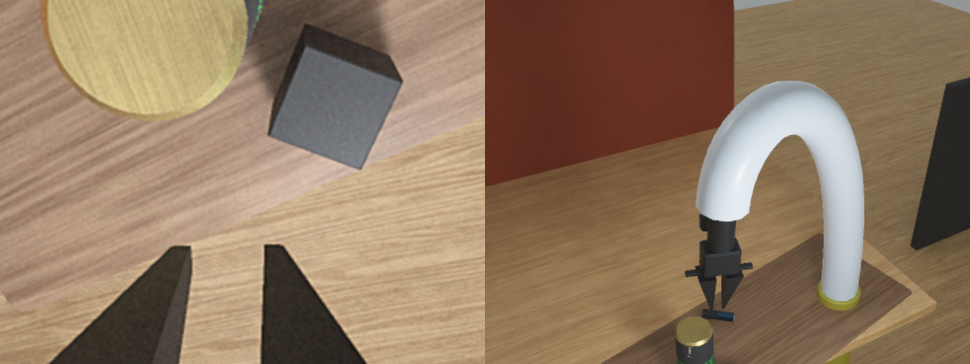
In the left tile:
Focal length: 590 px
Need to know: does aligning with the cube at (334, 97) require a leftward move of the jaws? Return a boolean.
false
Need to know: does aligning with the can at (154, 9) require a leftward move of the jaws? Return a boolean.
true
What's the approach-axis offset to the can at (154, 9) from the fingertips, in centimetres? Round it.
approximately 8 cm
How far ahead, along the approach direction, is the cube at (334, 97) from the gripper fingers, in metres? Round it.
approximately 0.15 m
